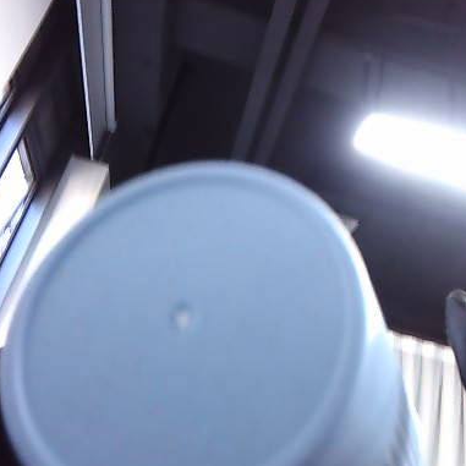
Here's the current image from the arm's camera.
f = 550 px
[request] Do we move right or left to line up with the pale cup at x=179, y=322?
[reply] left
